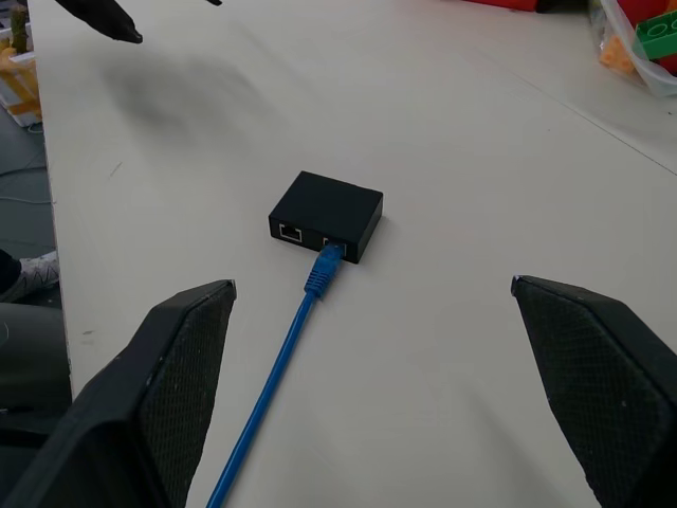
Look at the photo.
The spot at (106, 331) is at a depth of 0.207 metres.
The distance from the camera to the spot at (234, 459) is 0.157 metres.
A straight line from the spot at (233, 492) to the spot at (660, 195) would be 0.310 metres long.
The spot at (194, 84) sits 0.361 metres from the camera.
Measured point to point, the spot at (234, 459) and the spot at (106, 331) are 0.099 metres apart.
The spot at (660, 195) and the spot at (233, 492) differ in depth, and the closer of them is the spot at (233, 492).
